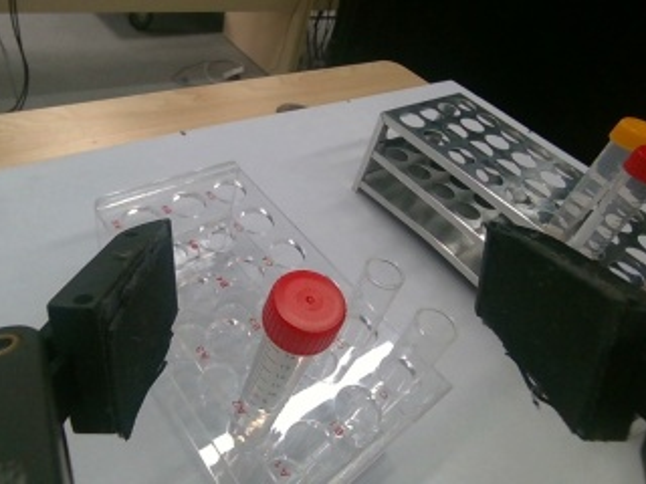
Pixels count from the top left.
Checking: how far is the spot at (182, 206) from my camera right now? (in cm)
About 20.7 cm
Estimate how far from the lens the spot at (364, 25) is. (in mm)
About 1410 mm
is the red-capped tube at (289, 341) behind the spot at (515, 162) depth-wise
No
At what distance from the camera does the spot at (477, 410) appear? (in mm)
About 256 mm
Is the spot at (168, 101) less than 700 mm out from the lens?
Yes
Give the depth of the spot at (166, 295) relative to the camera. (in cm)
About 8.5 cm
